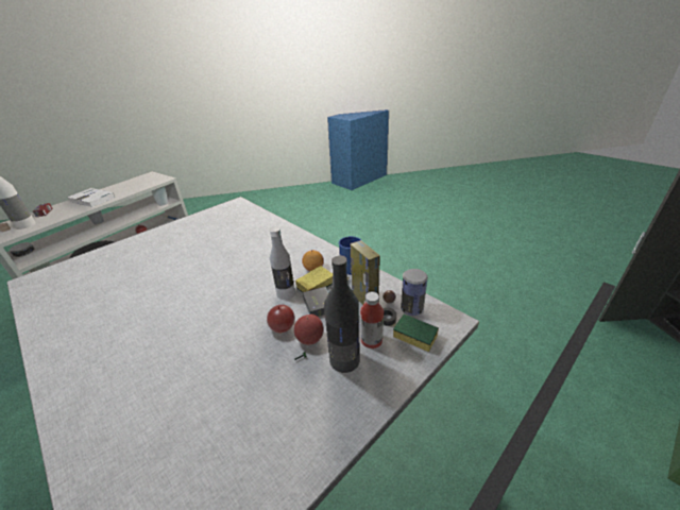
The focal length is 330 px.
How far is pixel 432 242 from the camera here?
2.577 metres

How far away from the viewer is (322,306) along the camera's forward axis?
37.17 inches

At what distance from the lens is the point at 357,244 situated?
0.919m

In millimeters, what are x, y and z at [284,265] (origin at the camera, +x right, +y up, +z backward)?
(-159, -29, -951)

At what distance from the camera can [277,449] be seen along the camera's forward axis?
2.141 feet

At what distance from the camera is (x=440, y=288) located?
212.7cm

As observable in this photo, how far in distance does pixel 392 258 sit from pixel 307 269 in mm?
1407

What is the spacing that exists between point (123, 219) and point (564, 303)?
2584 millimetres

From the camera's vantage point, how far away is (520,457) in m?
0.400

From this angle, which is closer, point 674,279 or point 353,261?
point 353,261

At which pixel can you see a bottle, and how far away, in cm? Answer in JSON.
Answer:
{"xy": [372, 322], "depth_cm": 79.5}

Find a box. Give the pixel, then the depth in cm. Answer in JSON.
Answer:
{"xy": [364, 270], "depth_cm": 89.6}

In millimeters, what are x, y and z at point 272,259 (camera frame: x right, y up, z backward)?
(-191, -14, -945)

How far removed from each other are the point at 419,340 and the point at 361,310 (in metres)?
0.164

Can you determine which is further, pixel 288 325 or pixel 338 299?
pixel 288 325

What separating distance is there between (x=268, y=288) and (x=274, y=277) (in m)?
0.102

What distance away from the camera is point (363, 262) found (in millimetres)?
888

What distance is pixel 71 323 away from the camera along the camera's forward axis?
0.975m

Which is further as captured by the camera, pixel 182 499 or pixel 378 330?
pixel 378 330
